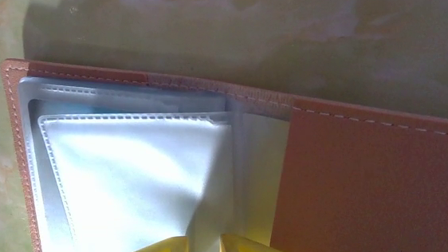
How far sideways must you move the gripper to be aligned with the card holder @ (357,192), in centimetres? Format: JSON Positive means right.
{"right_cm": 3.5}
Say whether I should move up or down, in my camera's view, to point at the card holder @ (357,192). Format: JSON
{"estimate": "up"}
